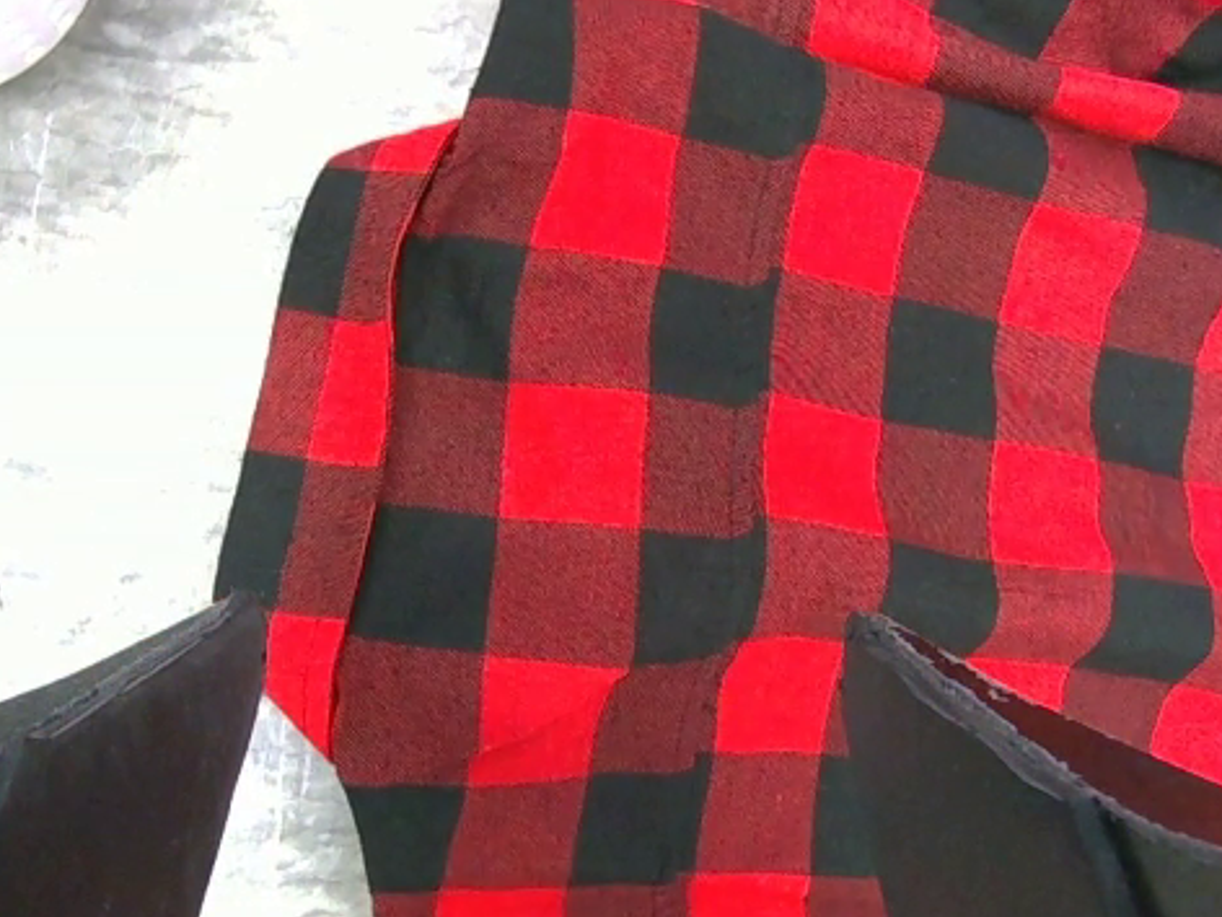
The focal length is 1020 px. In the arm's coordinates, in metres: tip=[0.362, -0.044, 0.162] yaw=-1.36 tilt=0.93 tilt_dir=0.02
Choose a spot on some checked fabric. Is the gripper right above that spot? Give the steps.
Checked fabric: pixel (912, 249)
Spot straight below the gripper: (450, 582)
Error right in the picture ≈ 0.143 m
Error up in the picture ≈ 0.104 m
Picture right, in the arm's axes = (cos(yaw), sin(yaw)) = (cos(-1.36), sin(-1.36)) = (0.209, -0.978)
Picture up, in the arm's axes = (-sin(yaw), cos(yaw)) = (0.978, 0.209)
Move = error right * picture right + error up * picture up = 0.143 * (0.209, -0.978) + 0.104 * (0.978, 0.209) = (0.132, -0.118) m
Goal = tip + move = (0.362, -0.044) + (0.132, -0.118) = (0.494, -0.162) m
Distance to move = sqrt(0.132^2 + (-0.118)^2) = 0.177 m
Lined up (within 0.02 m)? 0.177 >= 0.02, so no
